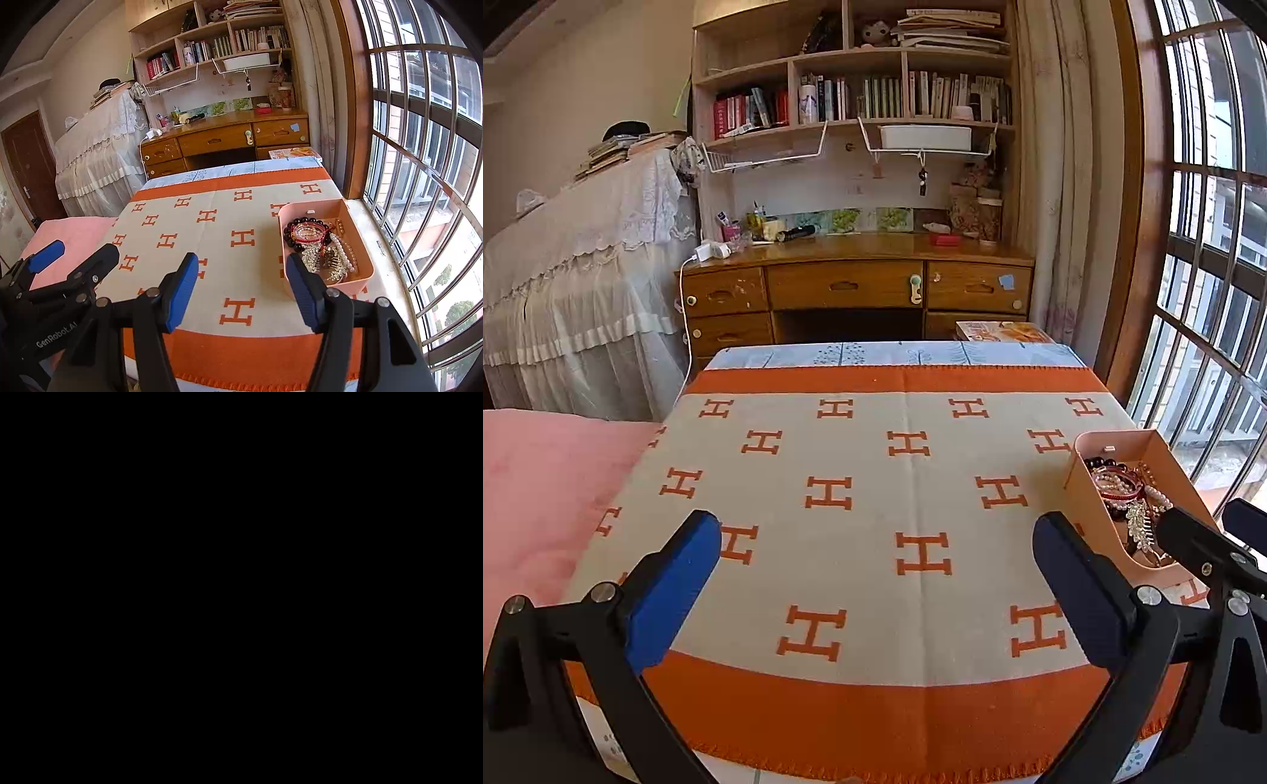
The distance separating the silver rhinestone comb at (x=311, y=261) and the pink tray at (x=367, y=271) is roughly 0.09 m.
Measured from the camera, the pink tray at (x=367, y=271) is 0.21 m away.
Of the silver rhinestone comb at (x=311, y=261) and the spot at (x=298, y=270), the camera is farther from the silver rhinestone comb at (x=311, y=261).
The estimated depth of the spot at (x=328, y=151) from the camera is 1.01 m.
